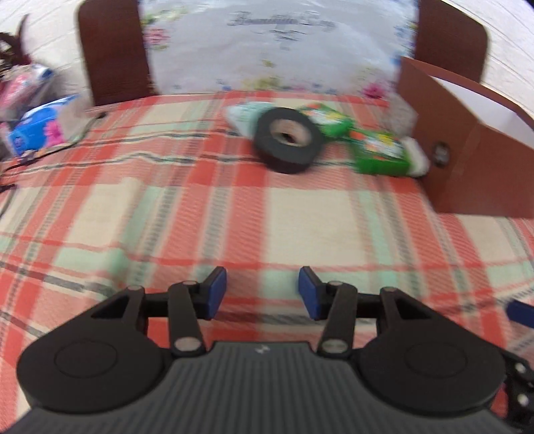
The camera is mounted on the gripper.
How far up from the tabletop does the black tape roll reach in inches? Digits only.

1.3

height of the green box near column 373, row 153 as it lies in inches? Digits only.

0.8

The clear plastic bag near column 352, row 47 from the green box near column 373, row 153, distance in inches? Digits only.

9.9

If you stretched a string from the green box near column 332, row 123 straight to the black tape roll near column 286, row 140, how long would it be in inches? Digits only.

2.8

